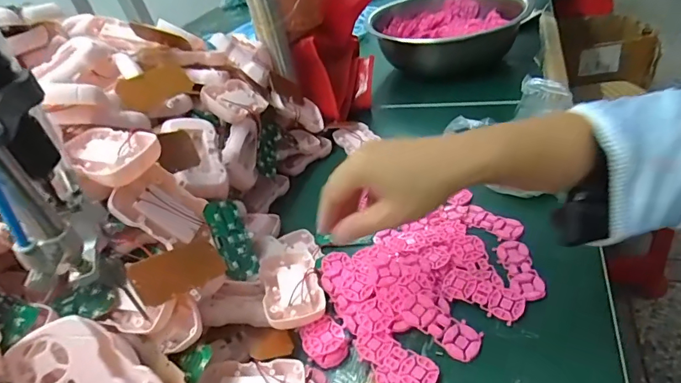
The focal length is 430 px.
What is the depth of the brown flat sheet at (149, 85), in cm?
46.6
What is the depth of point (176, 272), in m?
0.345
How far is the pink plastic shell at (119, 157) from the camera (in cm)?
34.7
